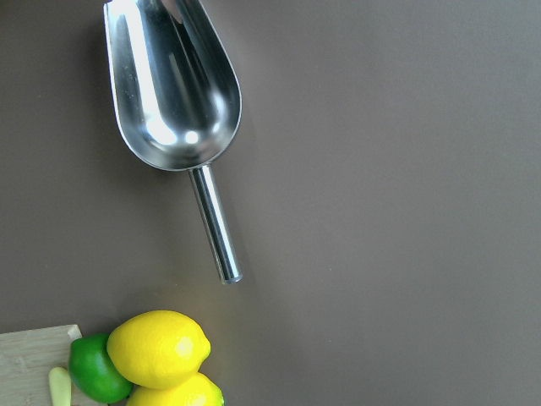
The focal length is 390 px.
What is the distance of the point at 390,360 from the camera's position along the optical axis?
38.7 cm

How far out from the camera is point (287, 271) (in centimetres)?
36.8

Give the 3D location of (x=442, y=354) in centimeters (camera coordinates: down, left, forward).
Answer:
(15.0, -16.7, 38.2)

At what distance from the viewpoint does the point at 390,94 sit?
0.320 m

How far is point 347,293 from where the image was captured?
14.58 inches

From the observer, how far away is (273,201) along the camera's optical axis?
35.0 centimetres

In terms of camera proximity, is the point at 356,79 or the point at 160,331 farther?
the point at 160,331

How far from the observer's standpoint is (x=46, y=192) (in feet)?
1.179

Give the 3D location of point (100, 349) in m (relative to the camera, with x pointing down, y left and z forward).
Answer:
(0.137, 0.159, 0.362)

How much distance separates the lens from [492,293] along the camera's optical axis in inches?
14.28

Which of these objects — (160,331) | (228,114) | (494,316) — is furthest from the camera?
(494,316)

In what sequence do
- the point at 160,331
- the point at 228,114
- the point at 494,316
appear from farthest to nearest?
1. the point at 494,316
2. the point at 160,331
3. the point at 228,114

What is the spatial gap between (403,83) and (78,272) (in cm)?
34.4

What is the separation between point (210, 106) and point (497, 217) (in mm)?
264

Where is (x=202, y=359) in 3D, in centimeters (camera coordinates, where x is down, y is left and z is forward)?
(14.3, 6.3, 35.5)

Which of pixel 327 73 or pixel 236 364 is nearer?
pixel 327 73

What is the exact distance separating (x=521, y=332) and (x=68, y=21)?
491mm

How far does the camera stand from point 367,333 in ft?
1.248

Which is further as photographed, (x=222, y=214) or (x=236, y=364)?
(x=236, y=364)

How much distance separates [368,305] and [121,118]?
273mm

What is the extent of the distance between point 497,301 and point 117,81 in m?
0.383

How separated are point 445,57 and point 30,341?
465 mm

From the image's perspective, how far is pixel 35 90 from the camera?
33.5 centimetres
